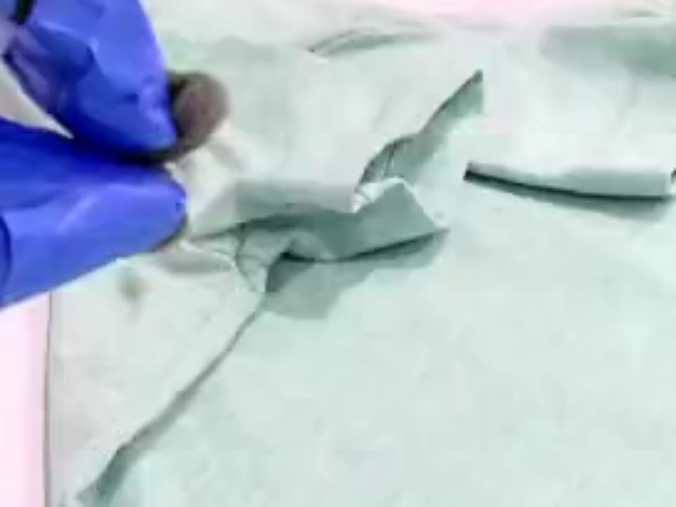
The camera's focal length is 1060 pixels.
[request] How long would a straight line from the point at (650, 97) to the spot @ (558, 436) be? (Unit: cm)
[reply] It comes to 8.2 cm.
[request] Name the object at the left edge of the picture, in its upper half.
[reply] blue gripper fingers
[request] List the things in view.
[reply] blue gripper fingers, crumpled pale green sheet, pale pinkish surface
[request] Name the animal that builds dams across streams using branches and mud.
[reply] beaver
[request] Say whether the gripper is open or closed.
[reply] mostly closed
